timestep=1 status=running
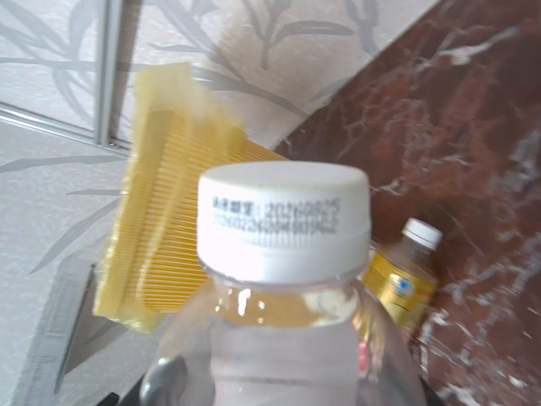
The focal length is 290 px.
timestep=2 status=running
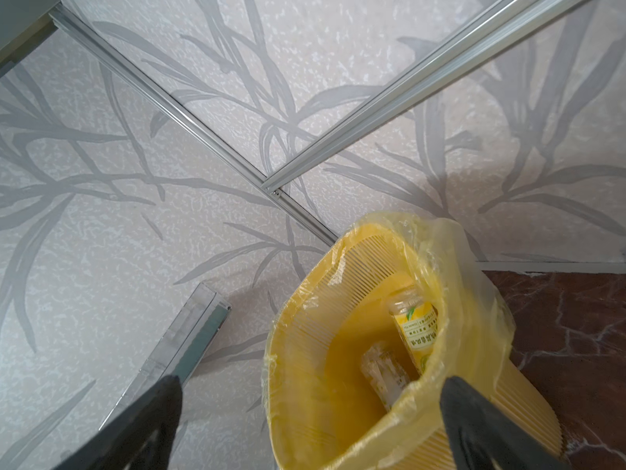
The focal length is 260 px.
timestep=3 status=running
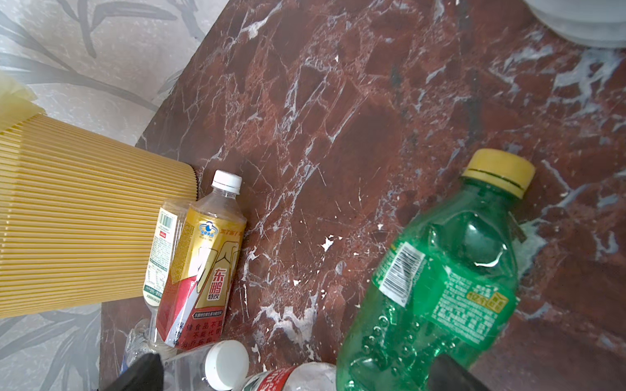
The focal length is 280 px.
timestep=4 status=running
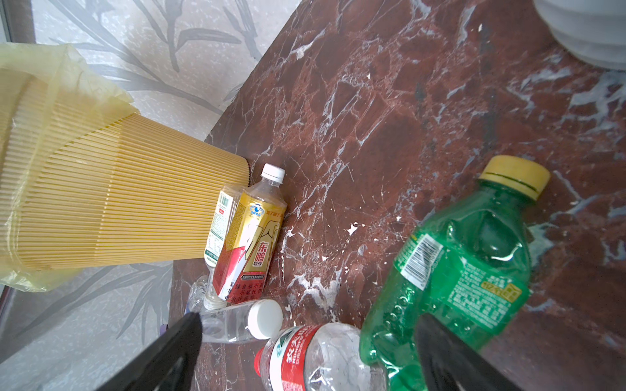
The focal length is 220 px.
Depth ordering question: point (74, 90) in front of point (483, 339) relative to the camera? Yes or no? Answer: no
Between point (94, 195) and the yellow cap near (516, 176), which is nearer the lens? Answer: yellow cap near (516, 176)
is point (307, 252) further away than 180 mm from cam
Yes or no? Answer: yes
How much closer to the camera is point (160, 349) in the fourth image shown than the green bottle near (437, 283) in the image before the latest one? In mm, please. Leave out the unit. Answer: 89
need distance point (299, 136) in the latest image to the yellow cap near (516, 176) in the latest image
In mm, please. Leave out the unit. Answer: 253
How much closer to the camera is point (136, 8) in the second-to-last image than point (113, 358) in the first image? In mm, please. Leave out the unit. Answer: 283
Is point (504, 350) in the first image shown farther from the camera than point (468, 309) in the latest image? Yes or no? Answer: yes
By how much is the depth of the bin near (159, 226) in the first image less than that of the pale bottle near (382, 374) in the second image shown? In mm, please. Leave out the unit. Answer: 105
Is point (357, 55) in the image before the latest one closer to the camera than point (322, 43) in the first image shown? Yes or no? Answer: yes
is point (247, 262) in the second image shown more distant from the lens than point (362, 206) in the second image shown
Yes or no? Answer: yes
